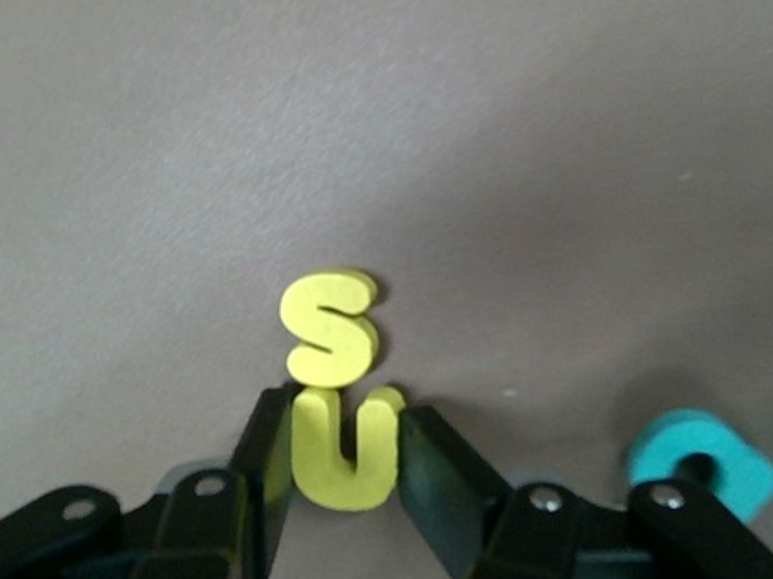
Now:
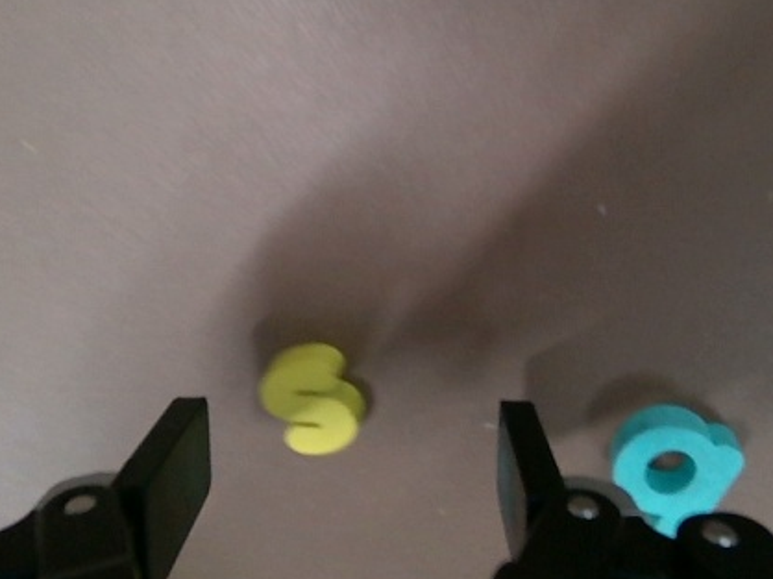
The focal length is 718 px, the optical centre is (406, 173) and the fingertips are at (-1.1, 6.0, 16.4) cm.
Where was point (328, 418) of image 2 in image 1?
[343, 345]
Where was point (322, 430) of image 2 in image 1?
[327, 357]
